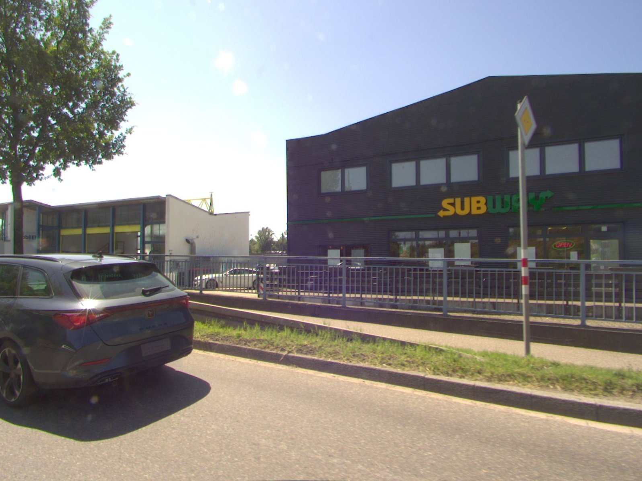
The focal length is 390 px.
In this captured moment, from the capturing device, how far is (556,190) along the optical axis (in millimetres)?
14957

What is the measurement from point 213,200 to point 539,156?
78.7 ft

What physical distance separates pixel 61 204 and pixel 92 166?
24.0 meters

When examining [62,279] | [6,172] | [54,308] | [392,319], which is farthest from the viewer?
[6,172]

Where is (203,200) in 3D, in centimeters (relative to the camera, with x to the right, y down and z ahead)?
(-983, -324, 3232)

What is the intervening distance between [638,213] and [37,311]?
17.0 meters

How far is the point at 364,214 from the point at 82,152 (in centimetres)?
1109

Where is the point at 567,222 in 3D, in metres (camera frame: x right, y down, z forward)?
(8.80, -0.61, 14.72)

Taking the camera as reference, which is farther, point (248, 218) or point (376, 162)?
point (248, 218)

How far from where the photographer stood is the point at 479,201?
1573cm

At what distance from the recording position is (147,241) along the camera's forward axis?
28.1 m

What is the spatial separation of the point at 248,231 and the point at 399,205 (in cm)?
2259

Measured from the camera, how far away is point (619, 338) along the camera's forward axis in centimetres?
633

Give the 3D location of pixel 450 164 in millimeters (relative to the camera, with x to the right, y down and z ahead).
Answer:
(5237, -2950, 16413)

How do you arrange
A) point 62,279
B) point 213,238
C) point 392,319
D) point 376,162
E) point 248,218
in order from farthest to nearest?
1. point 248,218
2. point 213,238
3. point 376,162
4. point 392,319
5. point 62,279

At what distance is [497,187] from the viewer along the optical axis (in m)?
15.6

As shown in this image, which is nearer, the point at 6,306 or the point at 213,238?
the point at 6,306

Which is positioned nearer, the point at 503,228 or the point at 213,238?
the point at 503,228

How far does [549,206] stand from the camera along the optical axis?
15022 mm

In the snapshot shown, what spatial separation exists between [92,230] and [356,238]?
23.4m

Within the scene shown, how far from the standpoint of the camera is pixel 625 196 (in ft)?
46.5

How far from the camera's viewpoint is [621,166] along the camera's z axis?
14.4 metres

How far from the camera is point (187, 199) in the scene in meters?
32.9
